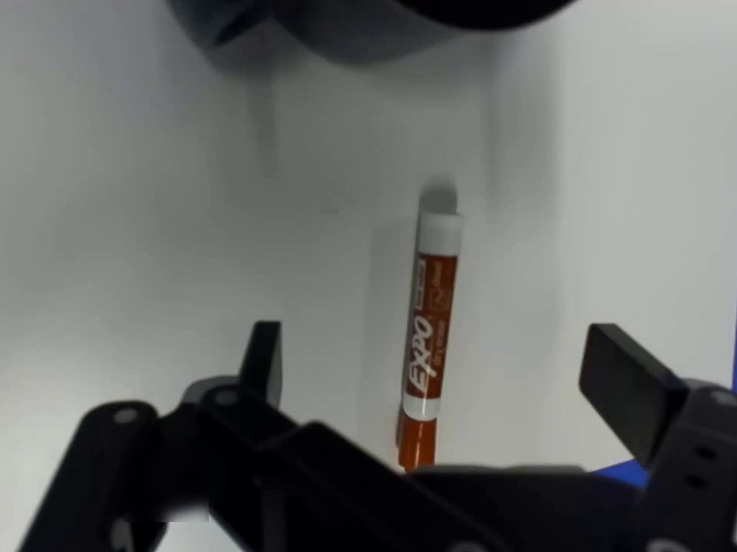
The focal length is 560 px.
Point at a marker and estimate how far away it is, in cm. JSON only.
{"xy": [435, 307], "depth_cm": 23.8}
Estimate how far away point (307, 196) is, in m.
0.226
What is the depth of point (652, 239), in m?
0.283
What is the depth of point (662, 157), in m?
0.273
